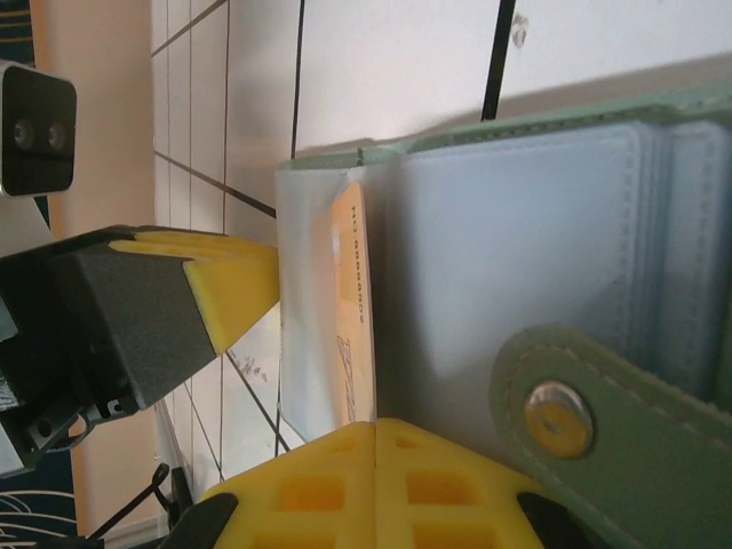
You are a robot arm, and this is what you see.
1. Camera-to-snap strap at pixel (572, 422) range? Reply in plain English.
The range from the camera to the snap strap at pixel (572, 422) is 53 mm.
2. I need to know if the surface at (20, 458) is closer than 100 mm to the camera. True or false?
false
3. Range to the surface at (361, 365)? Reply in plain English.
The surface at (361, 365) lies at roughly 102 mm from the camera.
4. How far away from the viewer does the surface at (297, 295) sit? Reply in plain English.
The surface at (297, 295) has a depth from the camera of 158 mm.
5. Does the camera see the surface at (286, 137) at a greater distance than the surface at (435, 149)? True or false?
true
